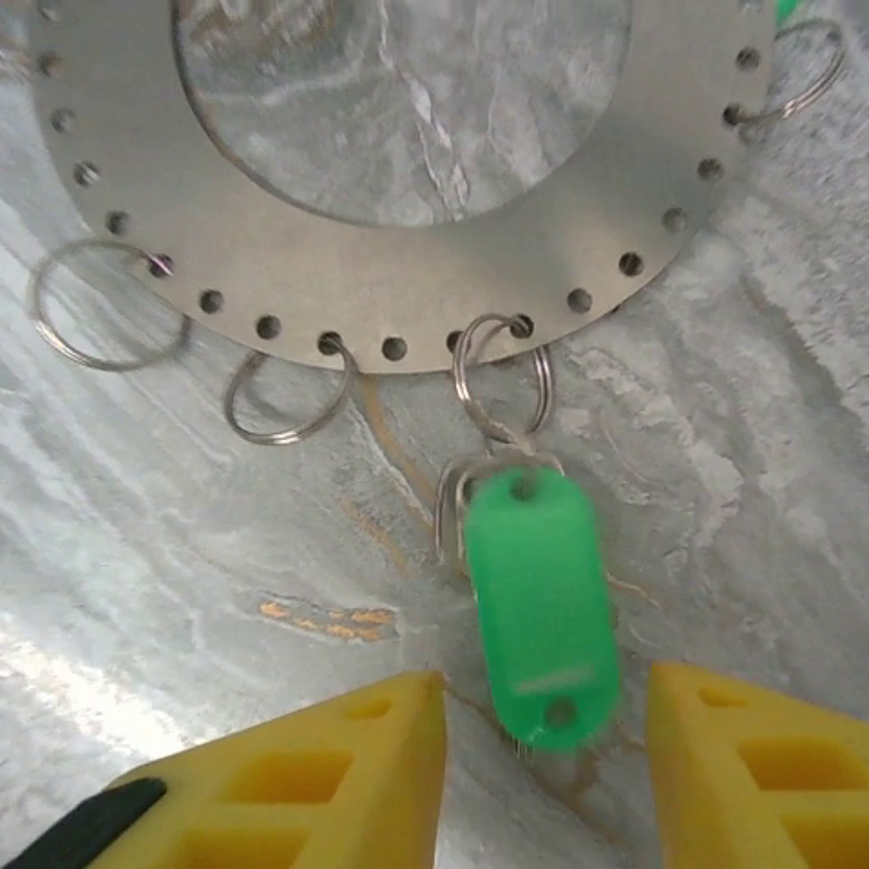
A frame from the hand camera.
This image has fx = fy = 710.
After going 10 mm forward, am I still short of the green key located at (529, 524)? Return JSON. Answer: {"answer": true}
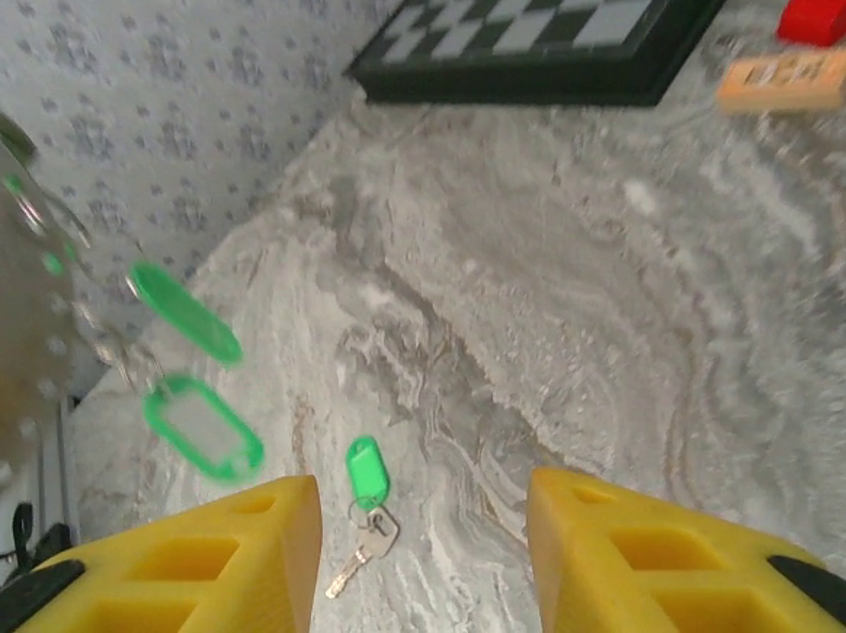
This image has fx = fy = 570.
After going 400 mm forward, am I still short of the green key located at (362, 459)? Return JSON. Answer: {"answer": false}
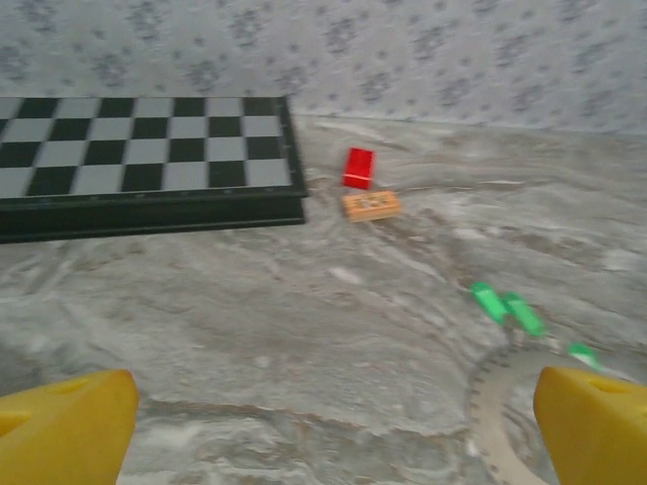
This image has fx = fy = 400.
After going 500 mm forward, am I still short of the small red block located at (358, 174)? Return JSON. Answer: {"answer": false}
